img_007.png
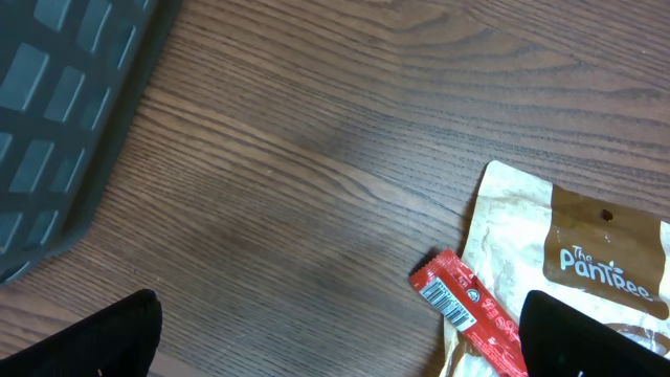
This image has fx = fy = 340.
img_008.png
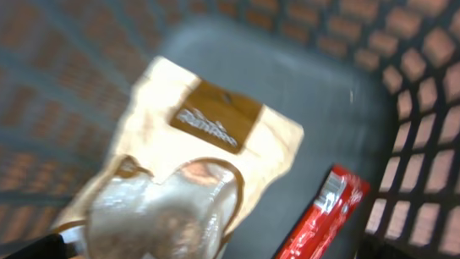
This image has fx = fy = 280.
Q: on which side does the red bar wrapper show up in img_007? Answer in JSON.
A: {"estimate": "right"}
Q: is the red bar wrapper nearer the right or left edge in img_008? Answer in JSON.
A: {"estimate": "right"}
